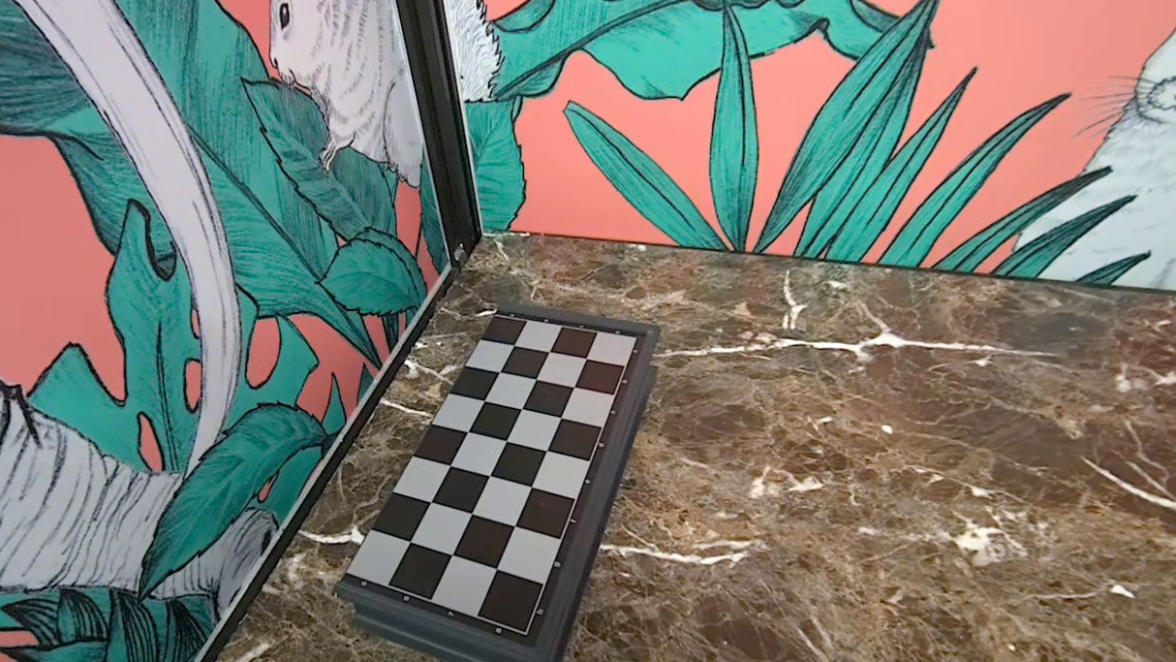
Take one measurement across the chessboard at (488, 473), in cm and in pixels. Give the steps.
True span ~ 12.6 cm
Edge pixels: (416, 449), (607, 514)
Apparent span = sqrt((607 - 416)**2 + (514 - 449)**2) = 202 px
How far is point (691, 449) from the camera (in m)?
0.440
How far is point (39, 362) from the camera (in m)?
0.308
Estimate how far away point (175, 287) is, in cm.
37.4
